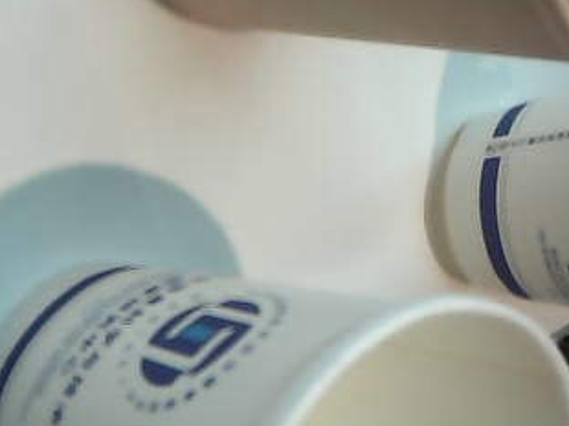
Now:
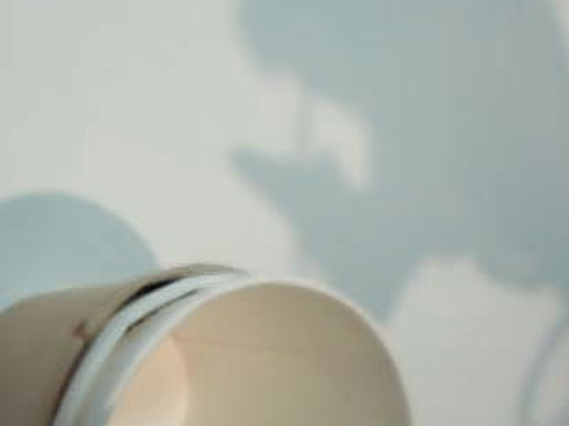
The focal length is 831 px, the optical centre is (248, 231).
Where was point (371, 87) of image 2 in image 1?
out of view
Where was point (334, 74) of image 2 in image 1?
out of view
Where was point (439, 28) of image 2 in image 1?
out of view
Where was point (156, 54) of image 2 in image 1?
out of view
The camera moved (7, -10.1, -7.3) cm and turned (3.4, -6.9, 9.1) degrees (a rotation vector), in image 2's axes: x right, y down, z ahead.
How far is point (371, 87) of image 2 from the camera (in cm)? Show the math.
Same point in image 1: out of view, so can't triangulate
Estimated depth: about 31.8 cm
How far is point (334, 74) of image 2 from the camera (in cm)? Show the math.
Same point in image 1: out of view, so can't triangulate
Estimated depth: about 30.9 cm
